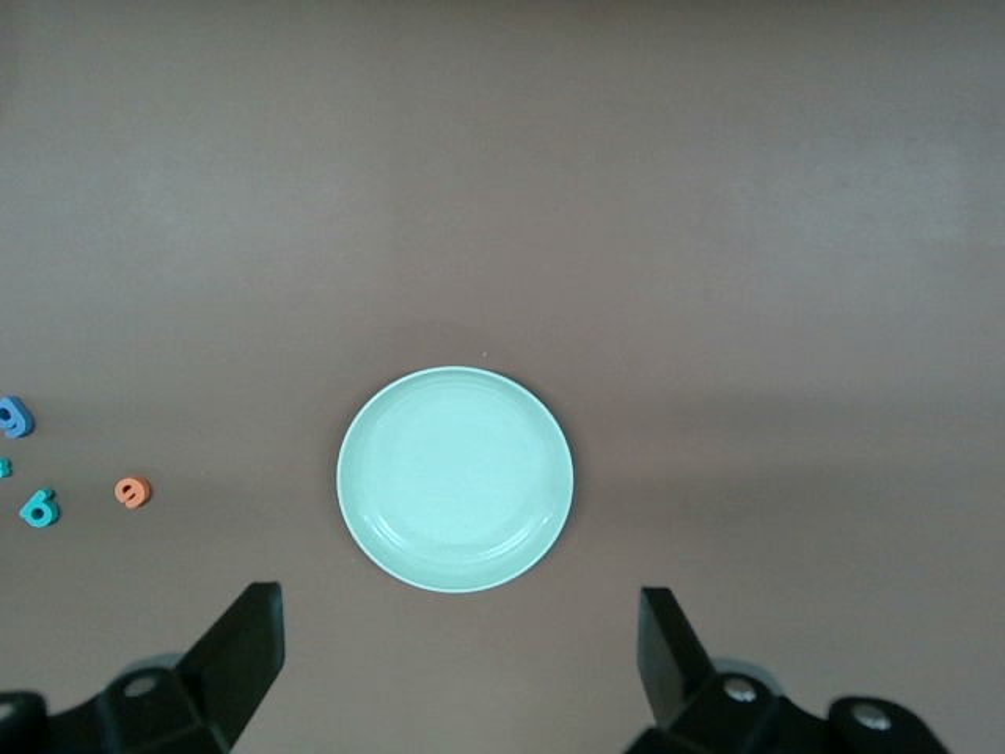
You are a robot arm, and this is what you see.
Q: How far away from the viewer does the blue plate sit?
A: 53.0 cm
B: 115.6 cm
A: A
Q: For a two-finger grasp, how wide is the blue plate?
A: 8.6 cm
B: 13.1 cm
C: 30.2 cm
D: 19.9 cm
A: D
